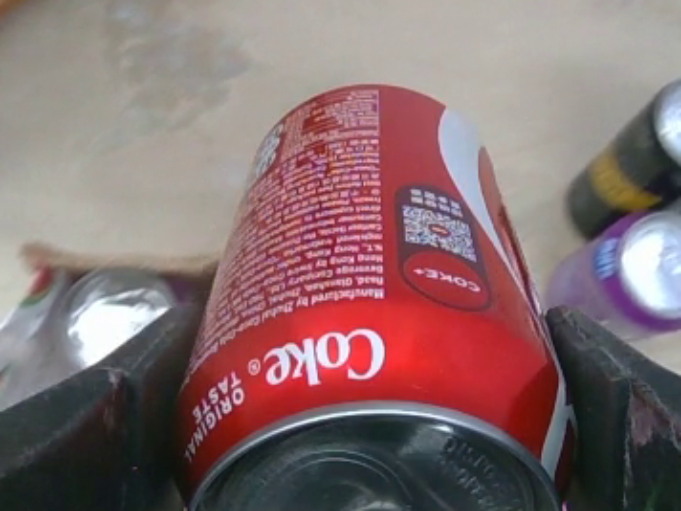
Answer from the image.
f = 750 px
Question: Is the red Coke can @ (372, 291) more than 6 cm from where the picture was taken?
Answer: Yes.

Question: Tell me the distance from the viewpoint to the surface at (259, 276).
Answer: Its depth is about 11.9 cm.

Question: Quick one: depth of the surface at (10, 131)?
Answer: It's roughly 48.7 cm from the lens.

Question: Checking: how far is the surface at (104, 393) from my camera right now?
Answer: Looks like 10.0 cm.

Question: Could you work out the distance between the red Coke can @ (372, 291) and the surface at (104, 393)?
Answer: Somewhere around 3.8 cm.

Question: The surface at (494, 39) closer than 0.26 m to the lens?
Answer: No.

